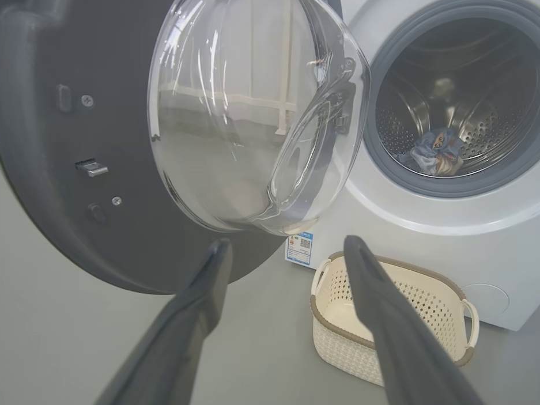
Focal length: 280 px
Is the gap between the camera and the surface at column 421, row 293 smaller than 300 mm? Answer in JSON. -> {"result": false}
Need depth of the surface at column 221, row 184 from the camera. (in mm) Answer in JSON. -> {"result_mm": 273}
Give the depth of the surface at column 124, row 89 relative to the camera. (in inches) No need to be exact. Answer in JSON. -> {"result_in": 8}
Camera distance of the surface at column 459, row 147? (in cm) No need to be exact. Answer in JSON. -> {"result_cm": 56}
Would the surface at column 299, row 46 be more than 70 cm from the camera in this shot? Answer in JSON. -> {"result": false}
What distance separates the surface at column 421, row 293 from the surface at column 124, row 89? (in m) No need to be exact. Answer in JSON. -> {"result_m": 0.63}
